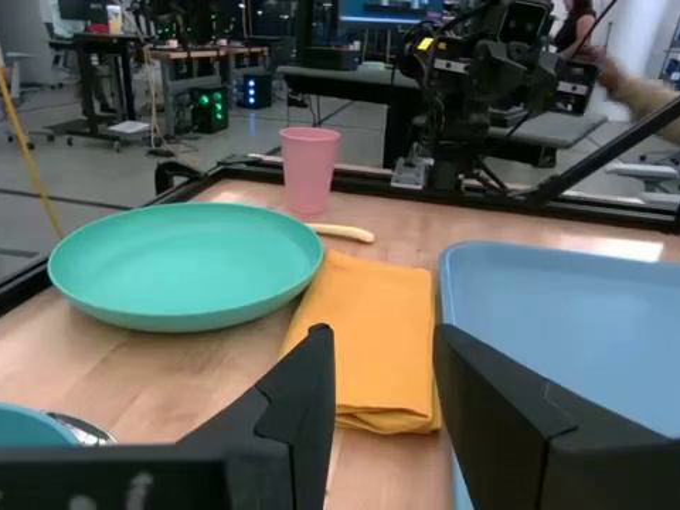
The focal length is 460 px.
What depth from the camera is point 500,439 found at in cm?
7.1

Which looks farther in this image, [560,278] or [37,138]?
[37,138]

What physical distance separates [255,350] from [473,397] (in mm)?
302

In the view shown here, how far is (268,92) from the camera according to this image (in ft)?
17.666

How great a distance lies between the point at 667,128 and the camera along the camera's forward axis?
0.741 metres

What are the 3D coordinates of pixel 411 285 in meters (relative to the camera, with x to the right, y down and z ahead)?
(0.069, 0.029, 0.443)

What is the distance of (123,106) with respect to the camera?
415.8 centimetres

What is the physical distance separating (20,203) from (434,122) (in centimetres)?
306.3

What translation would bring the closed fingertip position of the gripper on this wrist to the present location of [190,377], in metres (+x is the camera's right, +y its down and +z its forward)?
(-0.118, 0.069, 0.223)

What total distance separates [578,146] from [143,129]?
3827mm

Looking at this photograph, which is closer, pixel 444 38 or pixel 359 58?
pixel 444 38

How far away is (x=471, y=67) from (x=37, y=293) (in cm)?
48.7

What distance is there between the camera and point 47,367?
32.9 cm

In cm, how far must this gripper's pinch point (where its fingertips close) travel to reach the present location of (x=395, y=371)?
23.3

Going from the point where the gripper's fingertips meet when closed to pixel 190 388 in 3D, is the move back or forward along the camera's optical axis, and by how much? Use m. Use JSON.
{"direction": "forward", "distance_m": 0.212}

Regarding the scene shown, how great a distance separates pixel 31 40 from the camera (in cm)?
443.9

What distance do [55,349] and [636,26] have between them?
6101 mm

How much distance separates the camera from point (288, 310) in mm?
420

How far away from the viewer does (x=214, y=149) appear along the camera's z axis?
12.860 ft

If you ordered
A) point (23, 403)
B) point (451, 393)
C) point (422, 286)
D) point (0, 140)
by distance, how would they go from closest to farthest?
point (451, 393)
point (23, 403)
point (422, 286)
point (0, 140)

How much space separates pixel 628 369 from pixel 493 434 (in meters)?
0.368

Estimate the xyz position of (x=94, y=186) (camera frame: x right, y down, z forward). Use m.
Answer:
(-1.698, -0.474, 3.152)

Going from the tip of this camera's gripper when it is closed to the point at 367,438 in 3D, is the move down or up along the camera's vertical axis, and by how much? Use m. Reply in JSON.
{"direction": "down", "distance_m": 0.097}

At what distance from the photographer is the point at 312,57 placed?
4.021ft

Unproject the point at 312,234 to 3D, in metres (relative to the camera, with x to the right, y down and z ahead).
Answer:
(-0.029, -0.021, 0.485)

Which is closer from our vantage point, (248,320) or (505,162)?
(248,320)

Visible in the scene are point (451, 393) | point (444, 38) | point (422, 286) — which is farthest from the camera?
point (444, 38)
